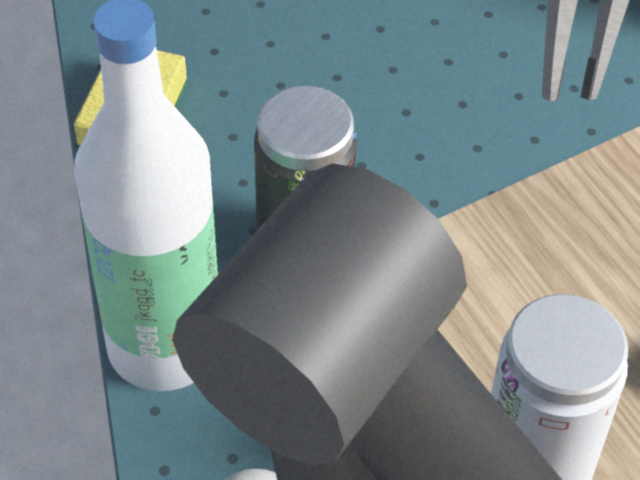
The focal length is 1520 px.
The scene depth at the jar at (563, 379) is 0.815 metres.
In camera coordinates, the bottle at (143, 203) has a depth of 0.828 metres.
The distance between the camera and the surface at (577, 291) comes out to 1.031 metres.
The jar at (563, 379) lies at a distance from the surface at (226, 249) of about 0.312 metres.
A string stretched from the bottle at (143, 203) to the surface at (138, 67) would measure 0.088 metres.
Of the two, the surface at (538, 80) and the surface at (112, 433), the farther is the surface at (538, 80).
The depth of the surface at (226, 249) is 1.050 metres.
